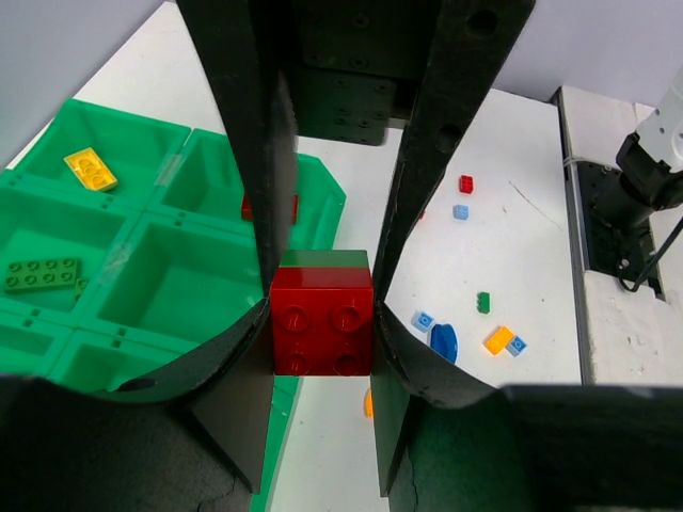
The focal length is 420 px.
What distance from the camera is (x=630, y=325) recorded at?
1.607 ft

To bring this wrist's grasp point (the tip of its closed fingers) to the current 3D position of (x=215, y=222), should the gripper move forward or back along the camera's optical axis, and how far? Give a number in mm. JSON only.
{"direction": "forward", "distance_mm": 245}

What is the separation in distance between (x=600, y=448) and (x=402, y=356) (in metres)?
0.062

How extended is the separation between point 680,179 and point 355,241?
0.362m

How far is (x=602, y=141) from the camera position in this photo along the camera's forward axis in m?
0.662

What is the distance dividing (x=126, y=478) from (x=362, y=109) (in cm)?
14.4

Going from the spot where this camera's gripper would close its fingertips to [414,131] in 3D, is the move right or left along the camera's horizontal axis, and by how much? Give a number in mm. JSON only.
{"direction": "right", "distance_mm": 28}

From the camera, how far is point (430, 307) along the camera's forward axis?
47.0 centimetres

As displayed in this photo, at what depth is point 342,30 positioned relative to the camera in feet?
0.407

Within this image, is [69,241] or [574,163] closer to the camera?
[69,241]

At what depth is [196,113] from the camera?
0.579 meters

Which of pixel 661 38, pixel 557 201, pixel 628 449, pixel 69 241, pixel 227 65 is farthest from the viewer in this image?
pixel 661 38

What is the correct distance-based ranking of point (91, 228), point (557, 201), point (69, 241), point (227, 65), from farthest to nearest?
1. point (557, 201)
2. point (69, 241)
3. point (91, 228)
4. point (227, 65)

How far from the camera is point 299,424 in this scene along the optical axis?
1.267 ft

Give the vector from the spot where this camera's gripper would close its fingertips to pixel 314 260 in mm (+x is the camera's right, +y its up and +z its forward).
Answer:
(-3, 17, 3)

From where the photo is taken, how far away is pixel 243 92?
12.2 centimetres

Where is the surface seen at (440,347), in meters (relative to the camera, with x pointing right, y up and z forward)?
(0.103, -0.091, 0.430)

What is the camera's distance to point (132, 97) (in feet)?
1.901

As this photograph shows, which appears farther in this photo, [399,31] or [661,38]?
[661,38]

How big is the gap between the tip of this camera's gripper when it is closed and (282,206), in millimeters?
40

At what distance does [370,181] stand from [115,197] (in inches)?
12.00

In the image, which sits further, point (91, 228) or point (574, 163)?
point (574, 163)

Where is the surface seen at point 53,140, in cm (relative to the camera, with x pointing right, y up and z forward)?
(-32.7, 13.5, 47.2)

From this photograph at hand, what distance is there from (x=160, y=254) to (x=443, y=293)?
1.017 feet

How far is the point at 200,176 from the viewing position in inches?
18.82

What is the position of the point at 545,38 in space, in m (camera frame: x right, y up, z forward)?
(0.336, 0.358, 0.673)

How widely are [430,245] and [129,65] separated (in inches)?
20.16
